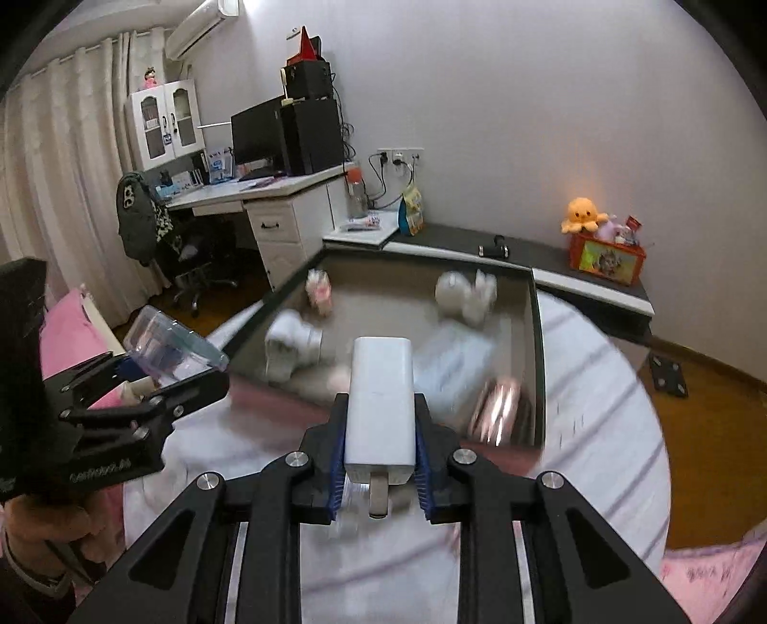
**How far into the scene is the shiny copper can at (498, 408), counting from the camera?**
19.4 centimetres.

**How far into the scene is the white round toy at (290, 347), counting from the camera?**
27.2 centimetres.

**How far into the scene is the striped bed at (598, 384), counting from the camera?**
23.5 centimetres.

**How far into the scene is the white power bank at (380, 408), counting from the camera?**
9.2 centimetres.

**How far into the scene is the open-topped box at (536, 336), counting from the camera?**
23.5 centimetres.

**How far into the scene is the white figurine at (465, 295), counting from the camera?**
31.8 centimetres.

